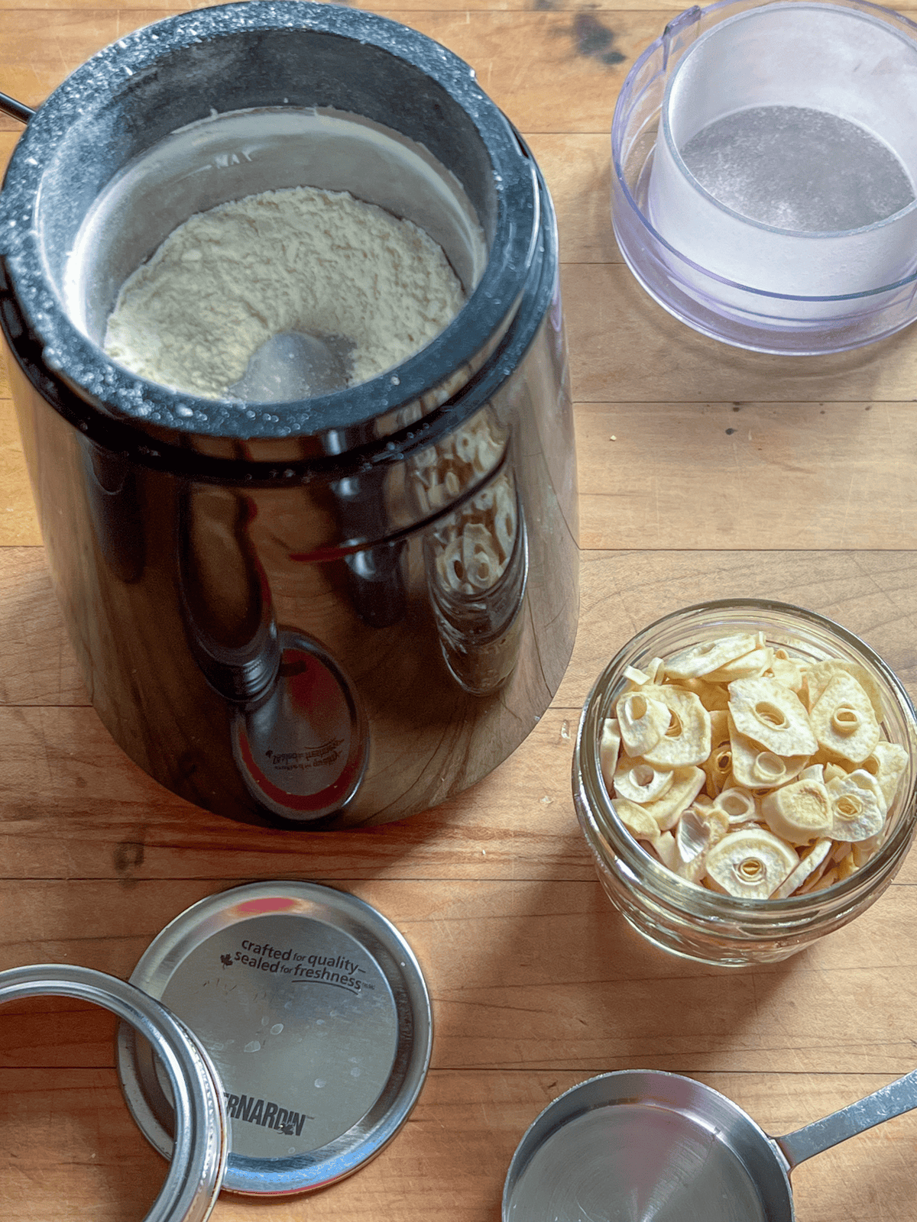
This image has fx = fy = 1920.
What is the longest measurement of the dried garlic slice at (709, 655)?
2.1 cm
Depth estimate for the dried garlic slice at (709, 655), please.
41.6 cm
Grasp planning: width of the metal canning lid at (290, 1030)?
6.9 cm
